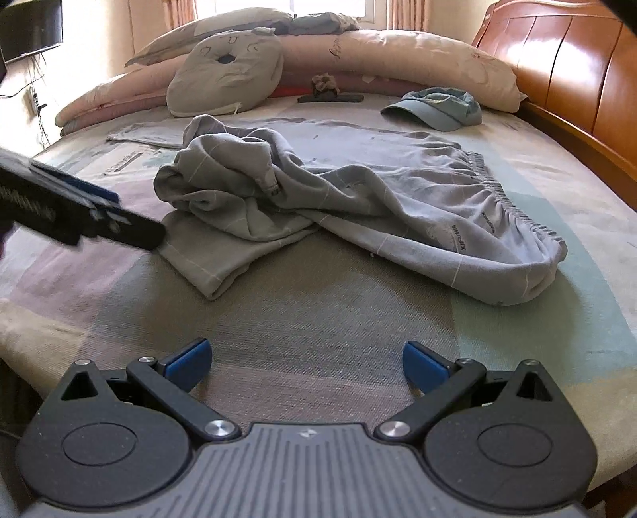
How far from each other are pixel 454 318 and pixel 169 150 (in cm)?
48.8

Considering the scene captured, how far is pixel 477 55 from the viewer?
1.991 ft

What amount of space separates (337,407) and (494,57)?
105.2 cm

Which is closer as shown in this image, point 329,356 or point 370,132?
point 329,356

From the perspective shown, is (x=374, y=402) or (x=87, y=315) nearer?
(x=374, y=402)

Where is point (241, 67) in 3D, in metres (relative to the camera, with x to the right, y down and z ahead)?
(-0.164, -0.502, 0.582)

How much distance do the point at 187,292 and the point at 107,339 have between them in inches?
2.62

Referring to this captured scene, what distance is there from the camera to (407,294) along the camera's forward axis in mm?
180

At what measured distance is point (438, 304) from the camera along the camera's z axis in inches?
6.78

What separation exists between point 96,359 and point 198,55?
2.741ft

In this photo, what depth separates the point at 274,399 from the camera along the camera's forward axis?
0.443 feet

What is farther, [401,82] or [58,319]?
[401,82]

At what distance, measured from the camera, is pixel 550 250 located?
0.165 metres

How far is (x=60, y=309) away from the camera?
0.179 meters

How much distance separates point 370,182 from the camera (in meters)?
0.223

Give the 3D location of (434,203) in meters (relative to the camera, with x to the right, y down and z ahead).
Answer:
(0.110, -0.063, 0.240)

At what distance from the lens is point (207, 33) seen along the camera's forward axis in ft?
2.339

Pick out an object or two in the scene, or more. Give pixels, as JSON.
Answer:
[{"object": "elastic waistband", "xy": [514, 203]}]
